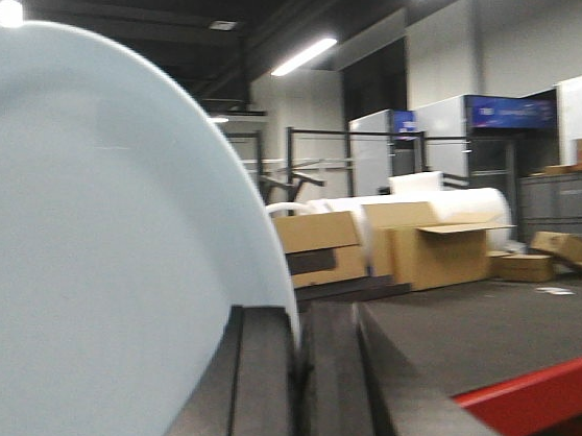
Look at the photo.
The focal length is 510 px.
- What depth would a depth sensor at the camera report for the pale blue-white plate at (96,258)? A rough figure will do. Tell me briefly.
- Roughly 6 inches from the viewpoint.
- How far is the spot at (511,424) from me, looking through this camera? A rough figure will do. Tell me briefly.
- I'd estimate 34 inches.
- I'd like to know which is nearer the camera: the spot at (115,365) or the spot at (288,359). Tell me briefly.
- That would be the spot at (288,359).
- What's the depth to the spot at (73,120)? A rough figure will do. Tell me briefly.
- Approximately 6 inches.
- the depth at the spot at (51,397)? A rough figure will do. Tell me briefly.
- Looks like 6 inches.
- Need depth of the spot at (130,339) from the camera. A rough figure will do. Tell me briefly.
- The spot at (130,339) sits about 6 inches away.
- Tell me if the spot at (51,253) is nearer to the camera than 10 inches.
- Yes.
